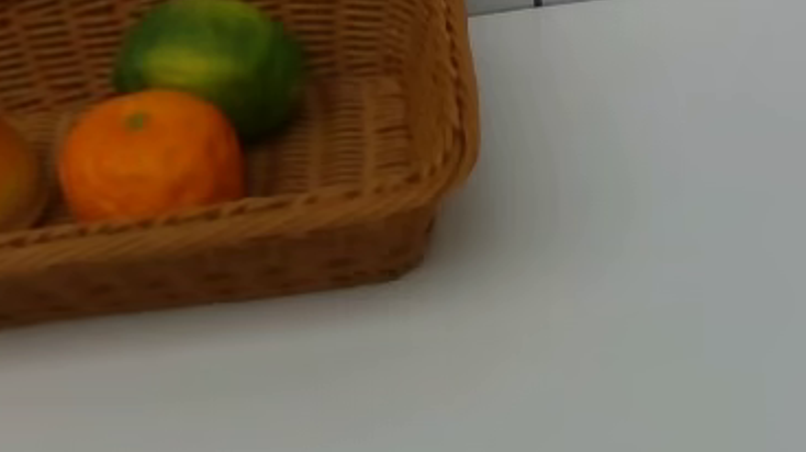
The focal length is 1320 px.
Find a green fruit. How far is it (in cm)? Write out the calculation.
Location: (211, 47)
Opposite edges: (134, 28), (302, 94)
Apparent size = √((302 - 134)² + (94 - 28)²) = 180 px
True size ≈ 7.7 cm
Distance = focal length · true size / apparent size = 1320 · 7.7 / 180 = 56.5 cm
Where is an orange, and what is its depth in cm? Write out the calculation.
Location: (152, 152)
Opposite edges: (60, 172), (236, 135)
Apparent size = √((236 - 60)² + (172 - 135)²) = 180 px
True size ≈ 7.2 cm
Distance = focal length · true size / apparent size = 1320 · 7.2 / 180 = 52.8 cm
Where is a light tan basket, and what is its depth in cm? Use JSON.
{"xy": [339, 211], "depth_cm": 47.5}
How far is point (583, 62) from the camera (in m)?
0.636
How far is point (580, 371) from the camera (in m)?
0.503
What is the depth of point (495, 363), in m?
0.511
